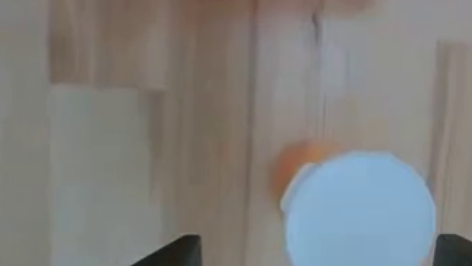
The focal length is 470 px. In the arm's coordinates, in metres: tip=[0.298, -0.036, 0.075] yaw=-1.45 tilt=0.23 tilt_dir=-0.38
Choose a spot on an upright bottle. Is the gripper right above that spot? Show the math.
Upright bottle: at (357, 223)
Where the gripper would land: (302, 226)
Offset right in the picture ≈ 0.016 m
Offset up in the picture ≈ 0.000 m
Picture right, in the arm's axes = (cos(yaw), sin(yaw)) = (cos(-1.45), sin(-1.45)) = (0.121, -0.993)
Picture up, in the arm's axes = (-sin(yaw), cos(yaw)) = (0.993, 0.121)
Move = offset right * picture right + offset up * picture up = 0.016 * (0.121, -0.993) + 0.000 * (0.993, 0.121) = (0.002, -0.016) m
New position = tip + move = (0.298, -0.036) + (0.002, -0.016) = (0.300, -0.052) m
Distance to move = sqrt(0.002^2 + (-0.016)^2) = 0.016 m
Lined up (within 0.02 m)? 0.016 < 0.02, so yes
